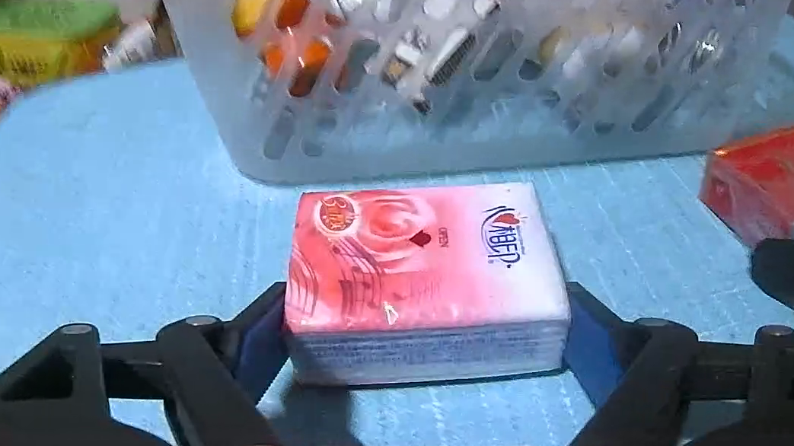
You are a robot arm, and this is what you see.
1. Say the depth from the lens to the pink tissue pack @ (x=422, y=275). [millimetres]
136 millimetres
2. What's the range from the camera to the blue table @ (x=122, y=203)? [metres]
0.220 metres
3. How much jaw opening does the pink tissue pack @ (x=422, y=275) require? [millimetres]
68 millimetres
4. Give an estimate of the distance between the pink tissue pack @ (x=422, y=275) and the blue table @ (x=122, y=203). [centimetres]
15.5 centimetres
